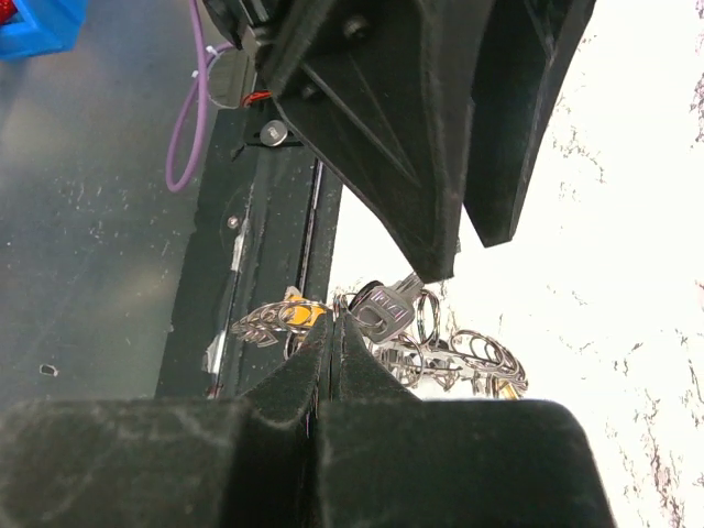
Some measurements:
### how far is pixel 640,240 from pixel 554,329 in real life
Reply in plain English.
The distance is about 96mm.

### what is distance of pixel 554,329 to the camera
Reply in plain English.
It's roughly 328mm from the lens.

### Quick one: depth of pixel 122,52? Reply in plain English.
549mm from the camera.

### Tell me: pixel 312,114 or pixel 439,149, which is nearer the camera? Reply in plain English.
It looks like pixel 439,149 is nearer.

